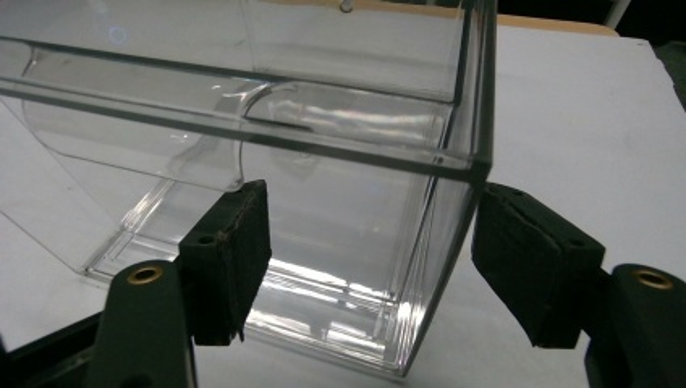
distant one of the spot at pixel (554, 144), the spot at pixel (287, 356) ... spot at pixel (554, 144)
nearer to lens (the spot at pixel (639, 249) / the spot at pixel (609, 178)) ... spot at pixel (639, 249)
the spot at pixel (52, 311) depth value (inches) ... 6.1
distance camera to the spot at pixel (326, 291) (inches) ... 6.2
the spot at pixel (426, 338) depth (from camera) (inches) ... 5.6
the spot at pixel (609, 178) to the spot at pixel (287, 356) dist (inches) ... 7.8
